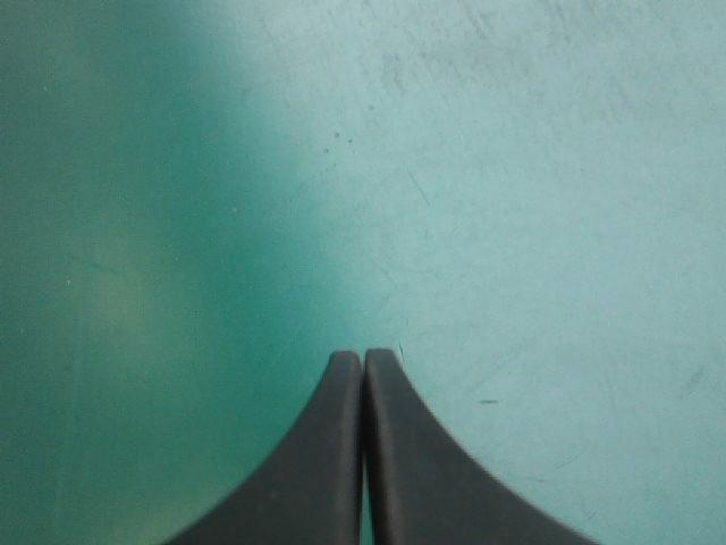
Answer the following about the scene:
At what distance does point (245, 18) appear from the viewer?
16.51 inches

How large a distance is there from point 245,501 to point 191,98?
36.9cm

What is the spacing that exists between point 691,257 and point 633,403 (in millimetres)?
86

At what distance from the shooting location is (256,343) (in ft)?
1.02

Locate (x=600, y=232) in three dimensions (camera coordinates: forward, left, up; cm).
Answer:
(31.1, -13.3, 0.7)

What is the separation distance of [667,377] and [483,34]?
0.24 meters

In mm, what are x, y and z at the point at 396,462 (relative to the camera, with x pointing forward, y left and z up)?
(76, -5, -29)

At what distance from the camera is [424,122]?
0.36 metres

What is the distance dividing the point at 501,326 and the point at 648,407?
0.08 metres

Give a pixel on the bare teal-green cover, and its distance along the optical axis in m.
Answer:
(477, 204), 0.328 m

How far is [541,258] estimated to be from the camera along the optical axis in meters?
0.31

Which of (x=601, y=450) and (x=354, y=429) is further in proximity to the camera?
(x=601, y=450)

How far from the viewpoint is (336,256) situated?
0.33 meters

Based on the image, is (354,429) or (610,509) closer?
(354,429)

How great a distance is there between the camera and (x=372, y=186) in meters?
0.34

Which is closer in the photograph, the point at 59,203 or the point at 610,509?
the point at 610,509

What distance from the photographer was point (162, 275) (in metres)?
0.34

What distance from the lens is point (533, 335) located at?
11.52 inches
